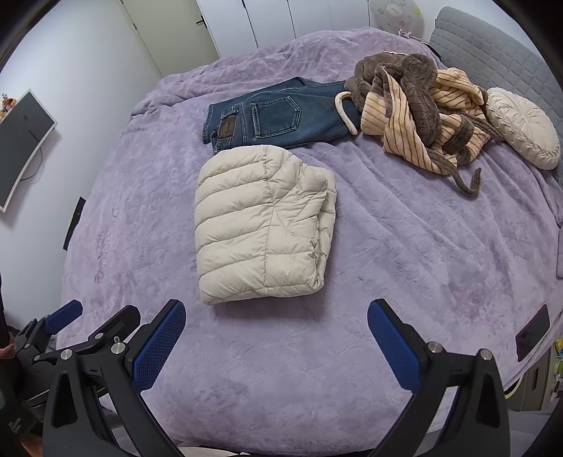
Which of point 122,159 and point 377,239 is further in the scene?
point 122,159

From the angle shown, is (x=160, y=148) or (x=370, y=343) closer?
(x=370, y=343)

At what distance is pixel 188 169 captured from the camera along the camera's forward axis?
562mm

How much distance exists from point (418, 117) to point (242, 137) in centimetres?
45.4

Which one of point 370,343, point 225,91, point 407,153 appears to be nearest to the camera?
point 370,343

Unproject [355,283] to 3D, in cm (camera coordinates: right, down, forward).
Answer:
(14.2, 8.1, 36.8)

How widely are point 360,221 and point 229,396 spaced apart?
16.60 inches

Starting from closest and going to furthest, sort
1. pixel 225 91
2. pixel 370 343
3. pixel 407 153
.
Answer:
pixel 370 343, pixel 407 153, pixel 225 91

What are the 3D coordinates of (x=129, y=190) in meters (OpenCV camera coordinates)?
(-0.490, -0.163, 0.585)

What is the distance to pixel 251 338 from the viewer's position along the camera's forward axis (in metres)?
0.36

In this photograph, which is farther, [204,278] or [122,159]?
[122,159]

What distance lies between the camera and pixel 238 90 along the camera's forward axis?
616 millimetres

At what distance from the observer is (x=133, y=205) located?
54.6cm

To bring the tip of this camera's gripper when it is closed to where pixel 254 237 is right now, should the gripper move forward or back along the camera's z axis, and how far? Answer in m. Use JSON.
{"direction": "forward", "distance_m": 0.204}

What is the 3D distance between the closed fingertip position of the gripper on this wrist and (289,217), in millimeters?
226

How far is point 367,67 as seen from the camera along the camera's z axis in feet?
1.43

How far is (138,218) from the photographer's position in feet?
1.70

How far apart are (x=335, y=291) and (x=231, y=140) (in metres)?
0.45

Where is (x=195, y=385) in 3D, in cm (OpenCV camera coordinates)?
(-15.5, 28.0, 32.3)

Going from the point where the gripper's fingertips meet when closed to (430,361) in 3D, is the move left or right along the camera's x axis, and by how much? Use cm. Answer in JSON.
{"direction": "right", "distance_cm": 5.9}

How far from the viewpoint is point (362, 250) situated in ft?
1.28

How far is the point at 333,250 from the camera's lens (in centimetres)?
40.2

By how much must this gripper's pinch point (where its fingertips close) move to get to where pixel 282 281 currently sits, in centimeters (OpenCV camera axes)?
(0.6, 2.2, 16.4)

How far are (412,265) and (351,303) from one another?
0.474 feet

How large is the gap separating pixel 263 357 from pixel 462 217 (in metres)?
0.53

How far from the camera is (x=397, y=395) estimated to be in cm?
25.6

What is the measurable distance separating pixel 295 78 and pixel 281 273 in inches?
25.33
